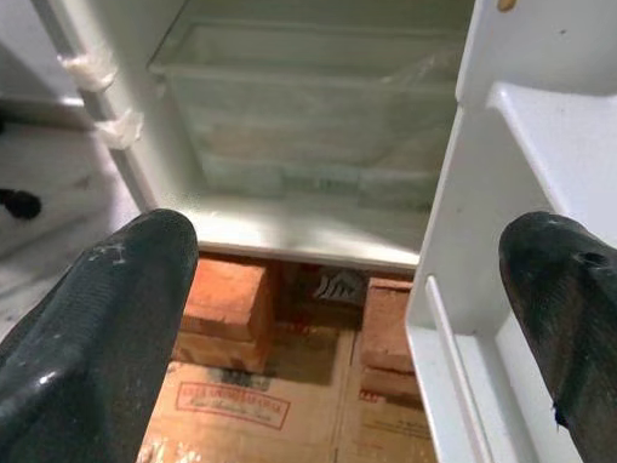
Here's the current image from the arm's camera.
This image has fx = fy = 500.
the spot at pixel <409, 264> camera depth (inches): 26.7
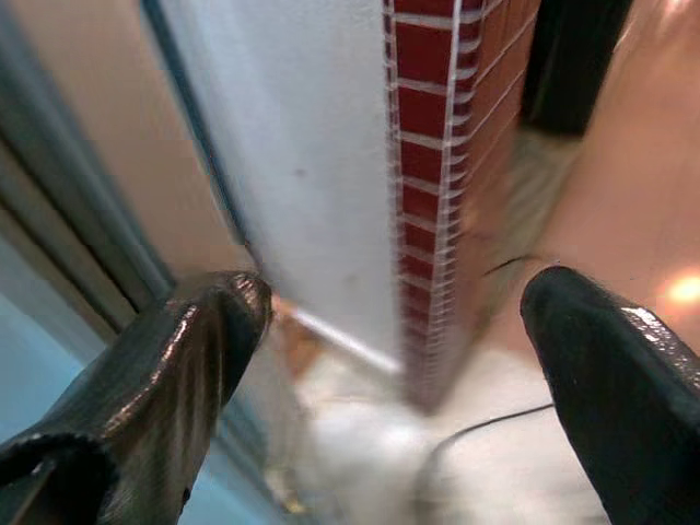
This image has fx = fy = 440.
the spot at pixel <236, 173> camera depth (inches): 27.7
